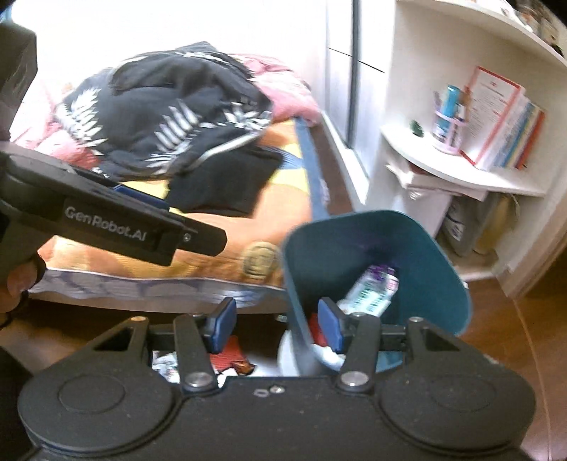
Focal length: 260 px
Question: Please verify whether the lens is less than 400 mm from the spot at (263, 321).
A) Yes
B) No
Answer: B) No

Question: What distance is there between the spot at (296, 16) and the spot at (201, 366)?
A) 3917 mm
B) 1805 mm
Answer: B) 1805 mm

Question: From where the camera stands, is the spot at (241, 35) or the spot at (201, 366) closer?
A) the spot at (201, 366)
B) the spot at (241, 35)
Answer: A) the spot at (201, 366)

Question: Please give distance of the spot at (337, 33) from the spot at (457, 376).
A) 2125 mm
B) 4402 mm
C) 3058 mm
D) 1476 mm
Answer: D) 1476 mm

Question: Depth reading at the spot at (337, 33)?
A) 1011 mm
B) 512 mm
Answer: A) 1011 mm

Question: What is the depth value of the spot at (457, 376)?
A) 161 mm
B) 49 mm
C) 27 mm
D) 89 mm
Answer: B) 49 mm

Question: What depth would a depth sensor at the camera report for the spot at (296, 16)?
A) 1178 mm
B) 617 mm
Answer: A) 1178 mm

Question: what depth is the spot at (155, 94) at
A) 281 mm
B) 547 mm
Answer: B) 547 mm

